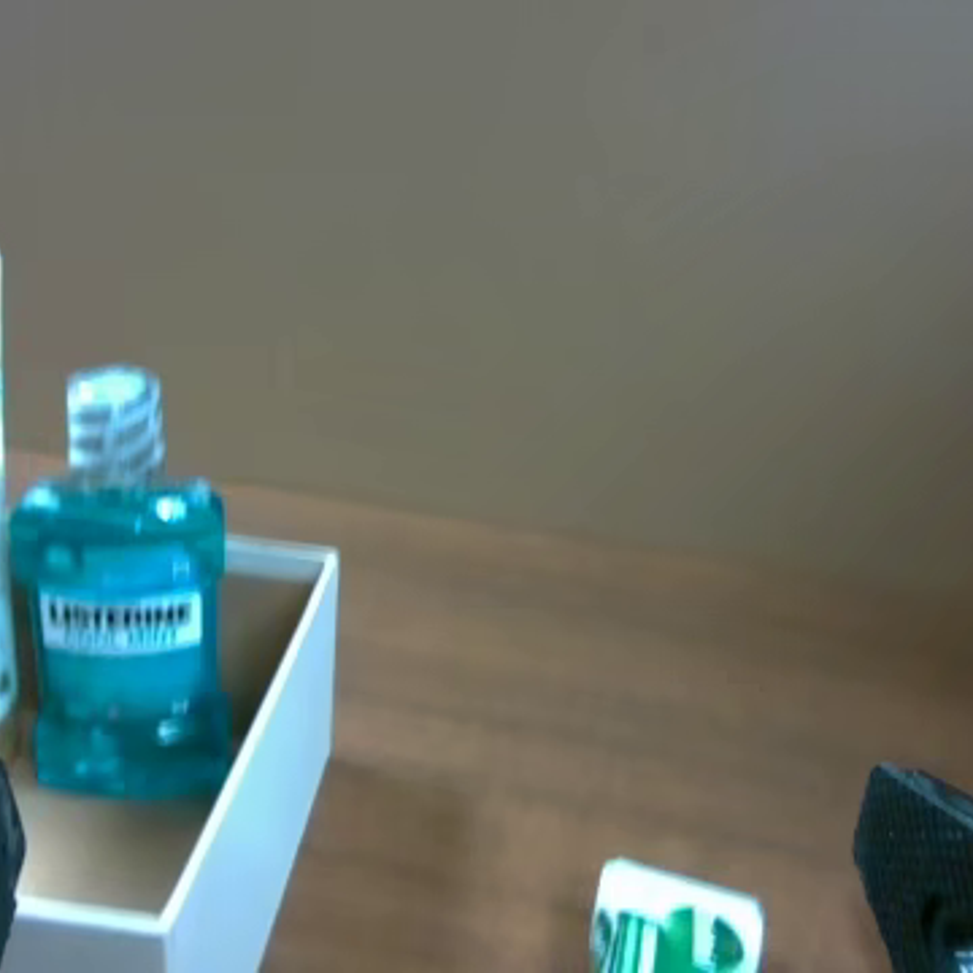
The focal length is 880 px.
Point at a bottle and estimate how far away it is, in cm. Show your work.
Location: (120, 528)
Edge pixels: (21, 585), (218, 578)
Span in the image = √((218 - 21)² + (585 - 578)²) = 197 px
Actual span ≈ 7.2 cm
Distance from the camera = focal length × actual span / span in the image = 880 × 7.2 / 197 = 32.2 cm
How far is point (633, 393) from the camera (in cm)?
59.5
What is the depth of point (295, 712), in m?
0.306
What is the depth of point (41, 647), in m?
0.333
